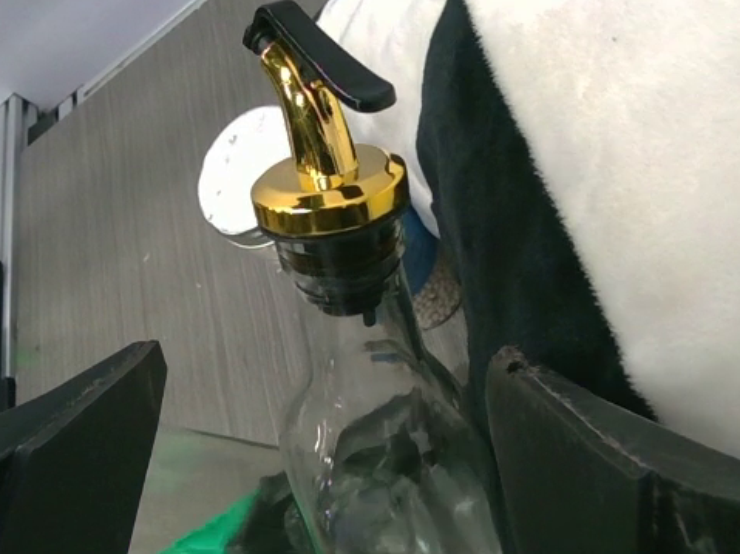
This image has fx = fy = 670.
**Question:** What's the camera depth reading for the surface at (476,54)? Give it in centimetres.
**Answer:** 17.6 cm

**Question:** What's the camera depth reading for the surface at (234,14)? Give it in centimetres.
**Answer:** 55.3 cm

**Question:** What's the camera depth reading for the surface at (708,360)? Give it in centimetres.
**Answer:** 11.5 cm

**Question:** What's the camera depth reading for the surface at (166,405)? Give it in centimetres.
**Answer:** 45.8 cm

**Question:** What's the camera depth reading for the surface at (578,107)? Give it in centimetres.
**Answer:** 14.5 cm

